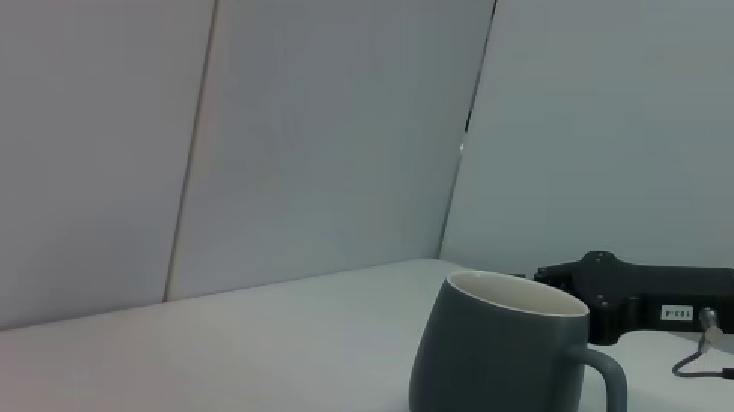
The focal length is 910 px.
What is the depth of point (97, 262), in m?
0.567
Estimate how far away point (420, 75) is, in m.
0.842
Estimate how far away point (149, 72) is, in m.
0.559
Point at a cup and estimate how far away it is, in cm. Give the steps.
Pixel: (497, 370)
Opposite edges: (416, 355), (625, 397)
Apparent size = √((625 - 416)² + (397 - 355)²) = 213 px
Real size ≈ 11.6 cm
Distance = focal length × real size / apparent size = 910 × 11.6 / 213 = 49.6 cm
